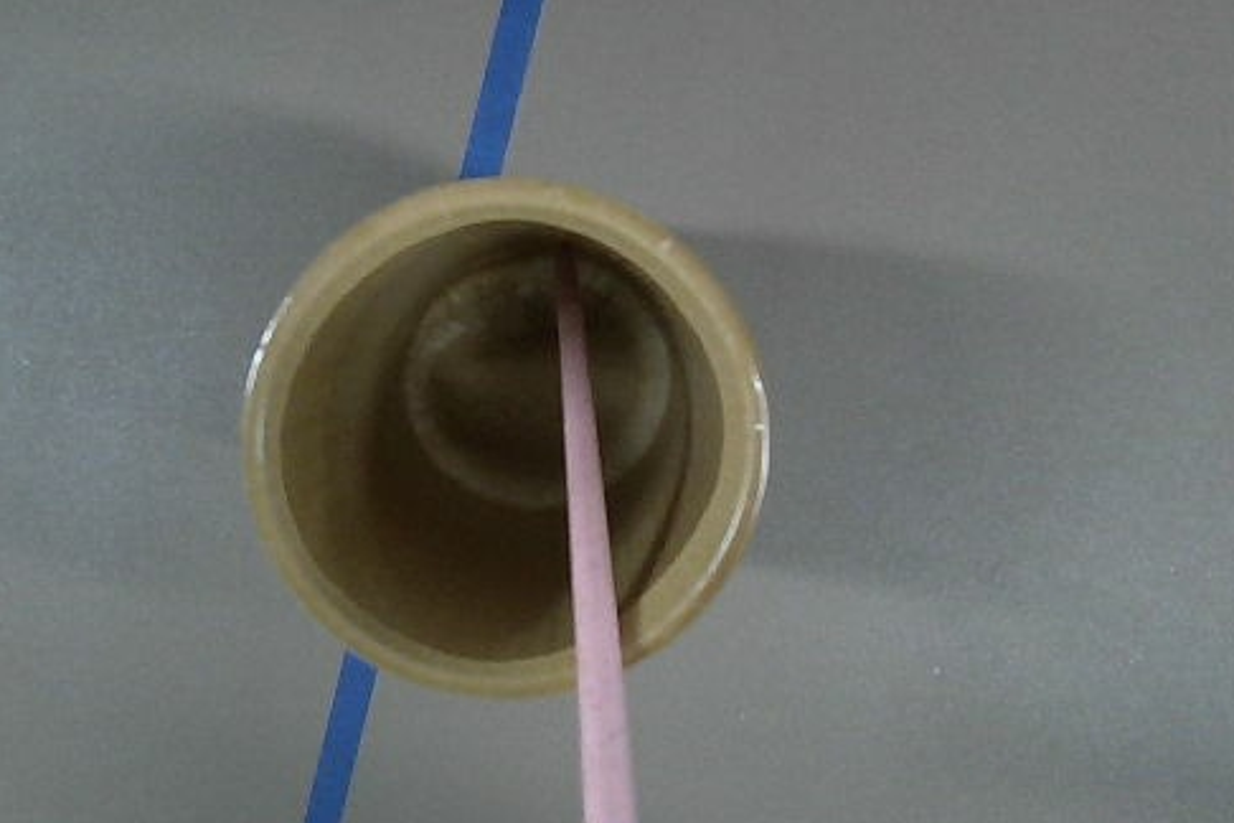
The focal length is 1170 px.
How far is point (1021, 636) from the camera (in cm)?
30.6
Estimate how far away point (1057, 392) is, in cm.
29.7
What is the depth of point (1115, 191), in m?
0.29
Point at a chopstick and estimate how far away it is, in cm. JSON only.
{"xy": [603, 732], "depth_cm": 15.8}
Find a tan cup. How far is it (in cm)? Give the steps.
Pixel: (298, 557)
Opposite edges: (246, 466), (764, 412)
Span in pixels = sqrt((764 - 246)**2 + (466 - 412)**2) = 521 px
True span ~ 8.1 cm
Depth = focal length * true span / span in pixels = 1170 * 8.1 / 521 = 18.2 cm
